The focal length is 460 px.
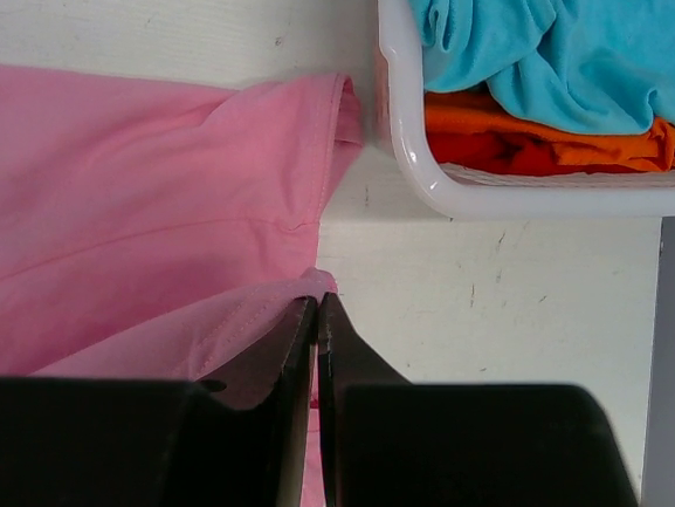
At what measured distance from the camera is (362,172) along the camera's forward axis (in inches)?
10.99

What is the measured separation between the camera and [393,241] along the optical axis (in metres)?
0.291

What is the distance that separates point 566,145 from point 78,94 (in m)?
0.245

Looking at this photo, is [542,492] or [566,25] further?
[566,25]

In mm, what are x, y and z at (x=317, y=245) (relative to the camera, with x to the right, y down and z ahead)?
(-11, -5, 264)

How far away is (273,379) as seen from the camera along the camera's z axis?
0.078 meters

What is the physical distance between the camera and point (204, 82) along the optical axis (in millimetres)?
243

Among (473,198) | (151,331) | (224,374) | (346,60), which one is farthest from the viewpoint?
(346,60)

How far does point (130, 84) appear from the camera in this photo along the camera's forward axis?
230 millimetres

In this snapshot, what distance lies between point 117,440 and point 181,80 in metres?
0.241

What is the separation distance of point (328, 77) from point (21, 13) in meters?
0.147

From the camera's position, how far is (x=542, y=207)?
0.200m

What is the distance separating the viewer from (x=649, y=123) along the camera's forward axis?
0.235 m

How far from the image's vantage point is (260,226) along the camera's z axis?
0.841 feet

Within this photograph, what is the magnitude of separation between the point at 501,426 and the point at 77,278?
24.4cm

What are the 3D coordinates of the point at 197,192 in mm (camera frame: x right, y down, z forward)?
(-76, -33, 246)

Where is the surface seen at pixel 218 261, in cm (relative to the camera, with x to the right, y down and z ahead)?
(-6.6, 0.4, 25.2)

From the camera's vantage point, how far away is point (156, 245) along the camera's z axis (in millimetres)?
242

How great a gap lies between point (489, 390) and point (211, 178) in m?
0.234

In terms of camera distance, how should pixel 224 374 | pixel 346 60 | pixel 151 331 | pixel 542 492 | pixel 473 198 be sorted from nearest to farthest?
pixel 542 492
pixel 224 374
pixel 473 198
pixel 151 331
pixel 346 60

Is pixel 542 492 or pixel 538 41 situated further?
pixel 538 41

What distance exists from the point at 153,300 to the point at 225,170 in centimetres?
7.9

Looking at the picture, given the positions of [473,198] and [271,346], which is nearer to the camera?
[271,346]
